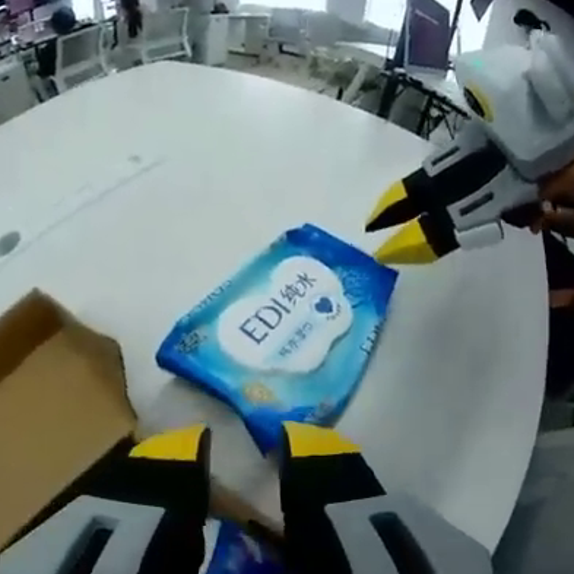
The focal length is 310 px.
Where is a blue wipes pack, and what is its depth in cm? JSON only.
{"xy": [281, 339], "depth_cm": 20.0}
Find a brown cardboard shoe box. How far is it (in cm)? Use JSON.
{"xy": [2, 437], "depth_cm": 15.5}
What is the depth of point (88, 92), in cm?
61.8
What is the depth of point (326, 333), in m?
0.207
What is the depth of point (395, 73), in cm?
52.7
